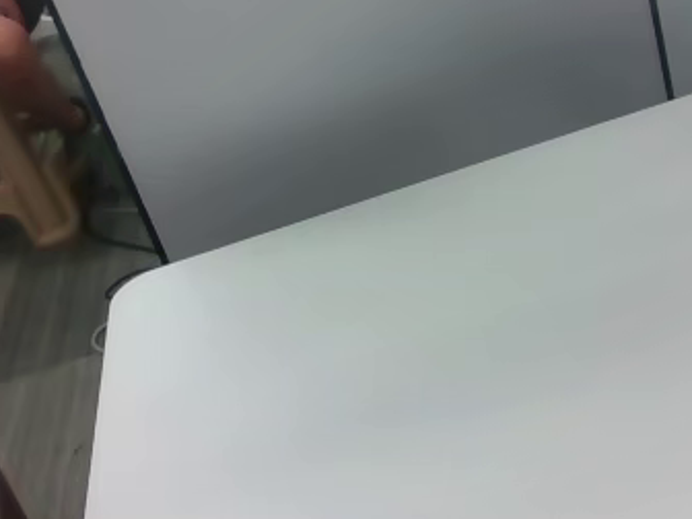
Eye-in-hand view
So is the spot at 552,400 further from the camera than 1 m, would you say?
no
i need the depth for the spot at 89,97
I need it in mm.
Maybe 865 mm.
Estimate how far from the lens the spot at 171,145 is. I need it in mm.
Looks like 882 mm.
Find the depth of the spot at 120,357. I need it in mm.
I'd say 740 mm.
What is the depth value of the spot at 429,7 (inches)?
Looks like 33.0 in.
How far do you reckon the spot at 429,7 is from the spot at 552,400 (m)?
It comes to 0.346 m.
